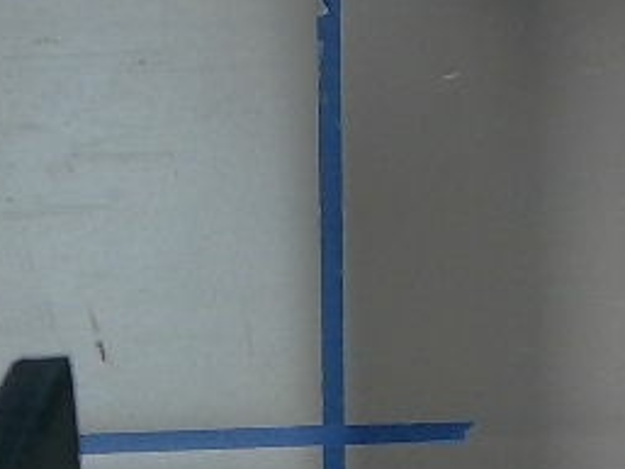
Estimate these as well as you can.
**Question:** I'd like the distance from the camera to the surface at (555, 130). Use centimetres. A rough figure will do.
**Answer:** The estimated depth of the surface at (555, 130) from the camera is 48cm.

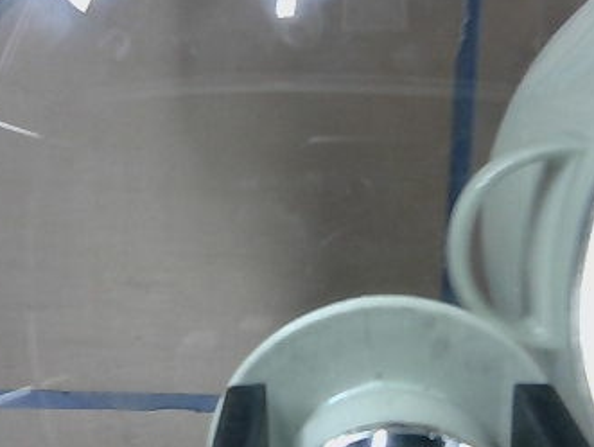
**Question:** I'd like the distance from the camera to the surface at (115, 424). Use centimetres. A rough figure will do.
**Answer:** The estimated depth of the surface at (115, 424) from the camera is 41cm.

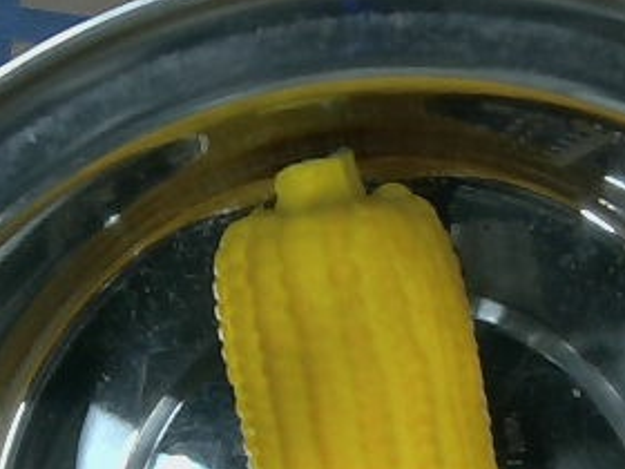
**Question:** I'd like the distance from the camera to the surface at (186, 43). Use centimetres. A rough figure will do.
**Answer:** The estimated depth of the surface at (186, 43) from the camera is 17cm.

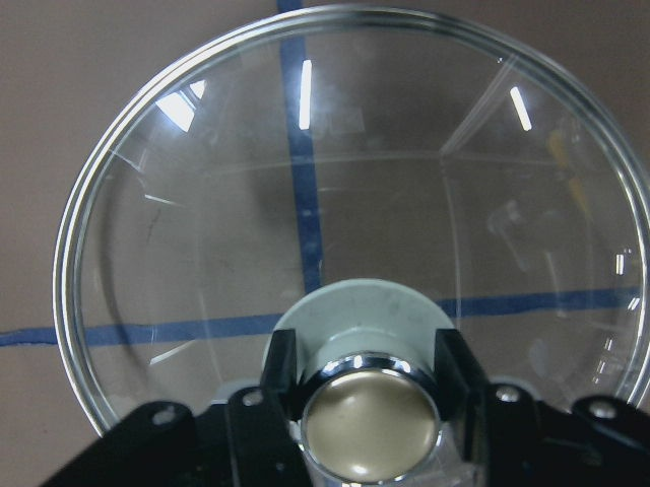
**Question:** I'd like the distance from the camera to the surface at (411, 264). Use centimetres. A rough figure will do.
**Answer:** The estimated depth of the surface at (411, 264) from the camera is 21cm.

